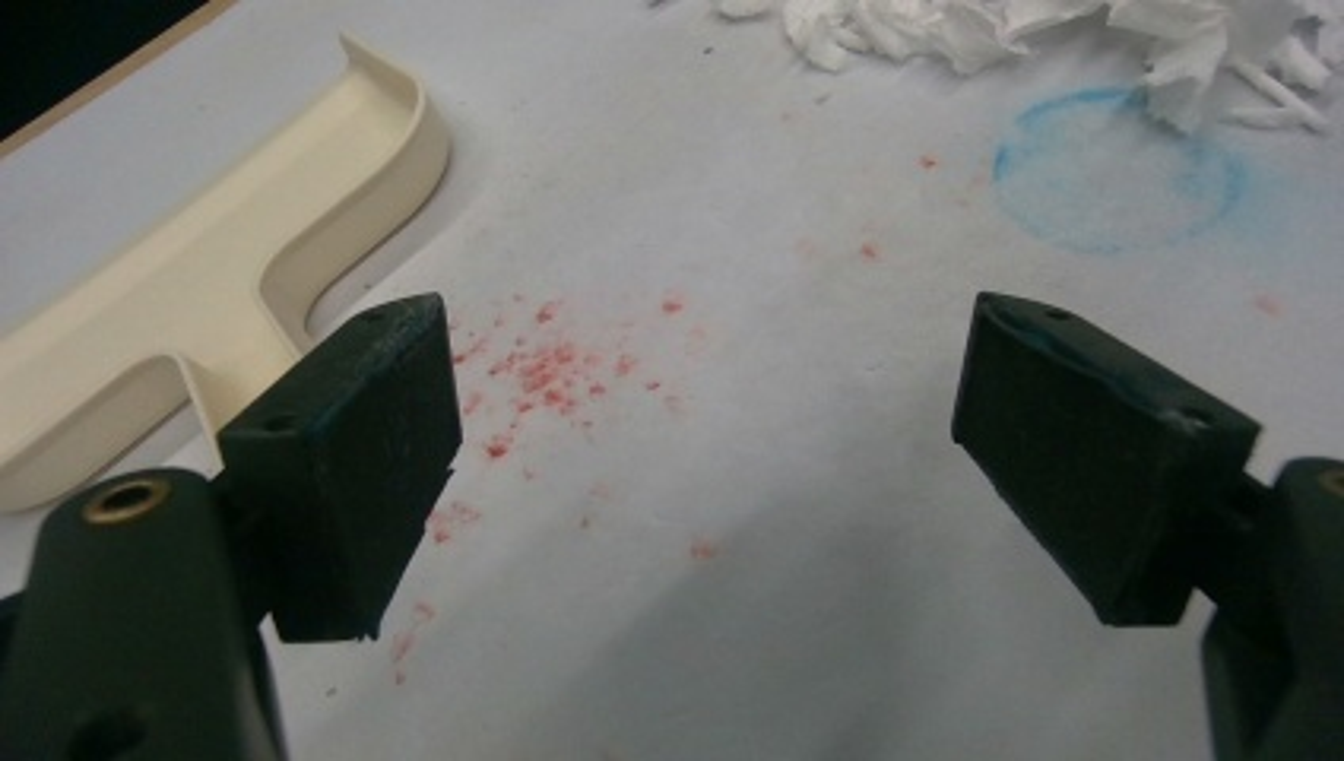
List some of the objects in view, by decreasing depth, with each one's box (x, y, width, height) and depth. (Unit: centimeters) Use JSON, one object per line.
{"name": "beige plastic tray", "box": [0, 38, 450, 473], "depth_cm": 20.5}
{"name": "red crumb", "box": [425, 501, 57, 44], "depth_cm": 14.3}

